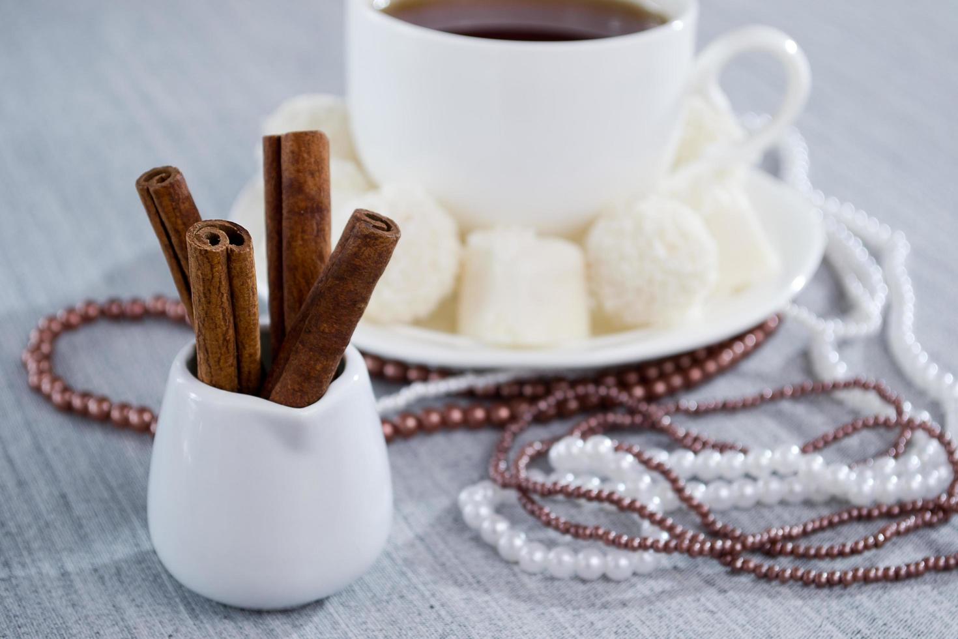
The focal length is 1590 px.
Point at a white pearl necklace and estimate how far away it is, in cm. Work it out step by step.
Position in the image: (715, 492)
Edges: (466, 520), (945, 461)
Apparent size = √((945 - 466)² + (520 - 461)²) = 483 px
Physical size ≈ 12.1 cm
Distance from the camera = focal length × physical size / apparent size = 1590 × 12.1 / 483 = 39.8 cm
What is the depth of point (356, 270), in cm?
33.3
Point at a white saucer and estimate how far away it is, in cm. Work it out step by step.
Position in the image: (613, 347)
Edges: (263, 289), (814, 270)
Apparent size = √((814 - 263)² + (289 - 270)²) = 551 px
Physical size ≈ 15.2 cm
Distance from the camera = focal length × physical size / apparent size = 1590 × 15.2 / 551 = 43.9 cm
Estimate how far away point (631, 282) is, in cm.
43.0
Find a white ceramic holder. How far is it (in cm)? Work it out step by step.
Position in the image: (268, 489)
Edges: (150, 487), (391, 490)
Apparent size = √((391 - 150)² + (490 - 487)²) = 241 px
Physical size ≈ 5.2 cm
Distance from the camera = focal length × physical size / apparent size = 1590 × 5.2 / 241 = 34.3 cm
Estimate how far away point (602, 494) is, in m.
0.389
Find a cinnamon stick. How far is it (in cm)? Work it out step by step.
Position in the image: (295, 222)
Edges: (278, 351), (301, 132)
Apparent size = √((301 - 278)² + (351 - 132)²) = 220 px
Physical size ≈ 5.0 cm
Distance from the camera = focal length × physical size / apparent size = 1590 × 5.0 / 220 = 36.1 cm
